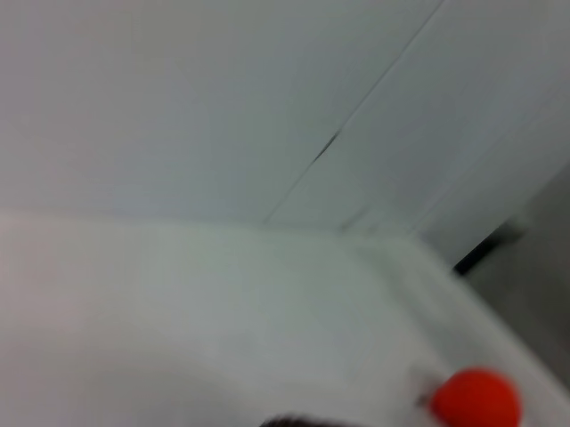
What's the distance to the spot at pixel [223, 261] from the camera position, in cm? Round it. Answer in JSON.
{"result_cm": 51}
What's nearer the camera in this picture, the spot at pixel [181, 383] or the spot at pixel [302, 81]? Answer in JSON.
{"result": "spot at pixel [181, 383]"}
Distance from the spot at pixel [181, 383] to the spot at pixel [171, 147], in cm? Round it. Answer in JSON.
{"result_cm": 19}
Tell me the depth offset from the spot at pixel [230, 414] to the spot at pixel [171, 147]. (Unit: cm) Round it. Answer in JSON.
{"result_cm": 6}
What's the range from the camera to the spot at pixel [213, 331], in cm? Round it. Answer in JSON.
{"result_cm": 44}
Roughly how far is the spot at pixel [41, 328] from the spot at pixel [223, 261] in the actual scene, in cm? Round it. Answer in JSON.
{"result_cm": 19}
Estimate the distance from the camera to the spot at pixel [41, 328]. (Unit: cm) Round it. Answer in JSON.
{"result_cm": 35}
